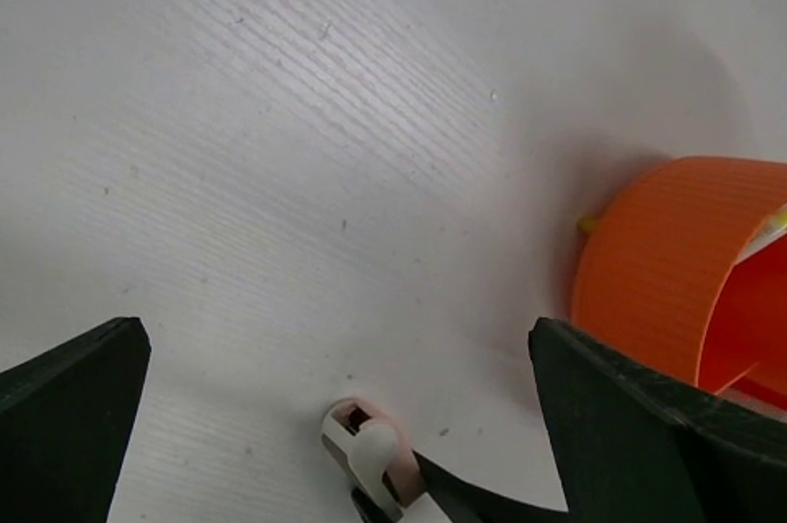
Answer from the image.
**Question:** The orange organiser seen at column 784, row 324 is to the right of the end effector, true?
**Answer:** Yep

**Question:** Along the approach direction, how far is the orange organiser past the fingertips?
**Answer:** Approximately 6.9 cm

